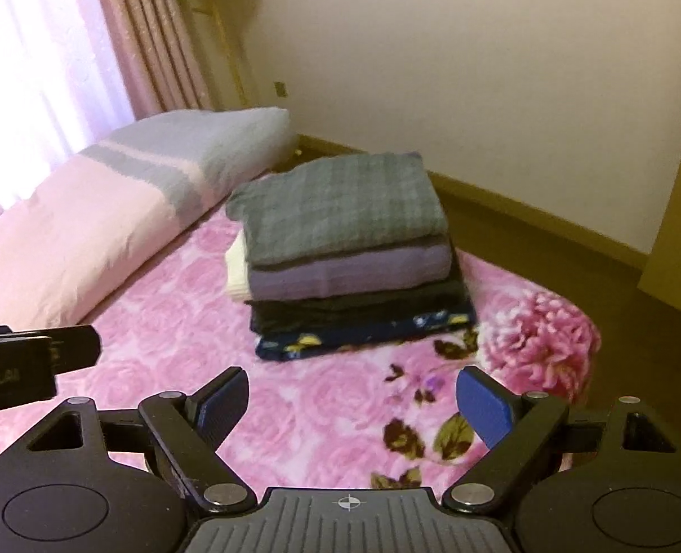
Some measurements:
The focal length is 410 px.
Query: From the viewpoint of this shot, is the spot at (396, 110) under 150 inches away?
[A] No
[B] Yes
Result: [B]
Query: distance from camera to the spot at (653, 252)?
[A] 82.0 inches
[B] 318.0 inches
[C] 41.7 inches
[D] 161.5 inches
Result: [C]
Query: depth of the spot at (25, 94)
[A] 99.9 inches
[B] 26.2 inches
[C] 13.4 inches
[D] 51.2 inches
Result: [D]
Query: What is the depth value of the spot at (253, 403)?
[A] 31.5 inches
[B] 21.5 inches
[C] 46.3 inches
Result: [B]
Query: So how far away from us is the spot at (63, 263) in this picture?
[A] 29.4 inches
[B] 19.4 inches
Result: [A]
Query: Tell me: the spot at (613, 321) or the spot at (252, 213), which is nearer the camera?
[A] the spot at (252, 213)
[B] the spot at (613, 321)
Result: [A]
